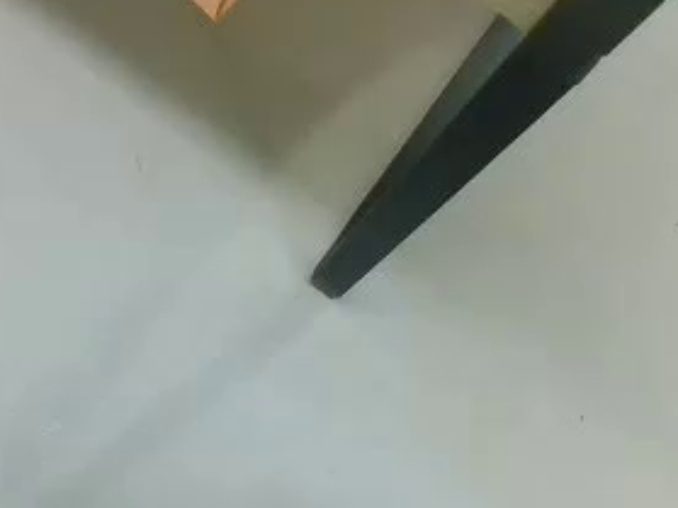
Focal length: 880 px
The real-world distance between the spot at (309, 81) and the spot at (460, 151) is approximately 134 millimeters.
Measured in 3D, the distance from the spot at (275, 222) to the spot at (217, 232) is 19 millimeters.
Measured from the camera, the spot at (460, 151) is 167 millimeters away.
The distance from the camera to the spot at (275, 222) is 275 millimeters.
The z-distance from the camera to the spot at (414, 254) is 285 millimeters.
